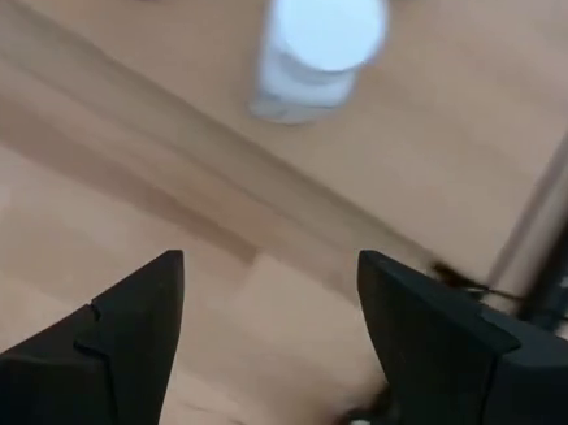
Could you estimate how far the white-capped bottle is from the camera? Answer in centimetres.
14.2 centimetres
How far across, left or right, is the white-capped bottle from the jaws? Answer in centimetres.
2.0 centimetres right
